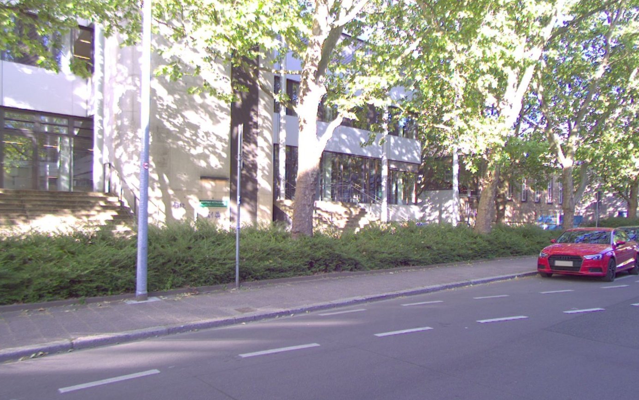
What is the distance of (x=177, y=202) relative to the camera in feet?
55.5

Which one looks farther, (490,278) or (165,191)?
(165,191)

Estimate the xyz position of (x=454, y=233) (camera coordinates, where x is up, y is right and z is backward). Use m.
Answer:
(-1.15, 4.85, -16.66)

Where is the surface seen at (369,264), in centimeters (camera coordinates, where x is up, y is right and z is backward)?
(-168, 135, -1235)

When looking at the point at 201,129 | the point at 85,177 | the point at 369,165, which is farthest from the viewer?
the point at 369,165

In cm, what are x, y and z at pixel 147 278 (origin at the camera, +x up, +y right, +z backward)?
(-136, -311, -808)

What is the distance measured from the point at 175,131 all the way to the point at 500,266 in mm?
12114

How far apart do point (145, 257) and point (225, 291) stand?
1660 mm

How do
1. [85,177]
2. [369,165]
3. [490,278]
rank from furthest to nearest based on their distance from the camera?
[369,165] → [85,177] → [490,278]

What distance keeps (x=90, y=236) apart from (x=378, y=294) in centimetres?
594

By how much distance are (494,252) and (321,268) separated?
322 inches

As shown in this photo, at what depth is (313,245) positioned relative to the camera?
1117cm

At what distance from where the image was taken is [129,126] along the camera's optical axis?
1633 centimetres

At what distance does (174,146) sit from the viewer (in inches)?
665

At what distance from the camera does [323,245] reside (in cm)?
1125

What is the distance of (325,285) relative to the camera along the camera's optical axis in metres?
9.79

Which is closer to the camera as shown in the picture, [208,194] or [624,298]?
[624,298]

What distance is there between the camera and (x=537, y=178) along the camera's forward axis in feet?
158

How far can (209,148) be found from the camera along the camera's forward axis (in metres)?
17.9

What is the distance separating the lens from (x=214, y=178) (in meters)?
18.0

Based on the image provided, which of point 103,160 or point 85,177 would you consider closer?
point 103,160

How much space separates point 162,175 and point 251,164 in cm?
387

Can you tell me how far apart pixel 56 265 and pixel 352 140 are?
79.2ft
